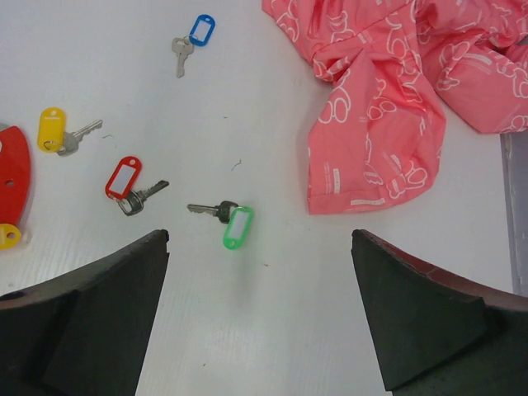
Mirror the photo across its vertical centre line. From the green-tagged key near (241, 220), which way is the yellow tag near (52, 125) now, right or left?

right

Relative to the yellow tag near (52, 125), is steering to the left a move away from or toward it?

toward

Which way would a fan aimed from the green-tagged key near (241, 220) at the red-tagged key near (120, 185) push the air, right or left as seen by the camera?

left

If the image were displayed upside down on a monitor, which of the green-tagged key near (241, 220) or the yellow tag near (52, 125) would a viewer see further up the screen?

the green-tagged key

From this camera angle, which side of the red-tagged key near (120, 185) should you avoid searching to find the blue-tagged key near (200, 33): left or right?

left

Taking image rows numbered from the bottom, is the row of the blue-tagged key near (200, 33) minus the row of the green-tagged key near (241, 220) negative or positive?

positive

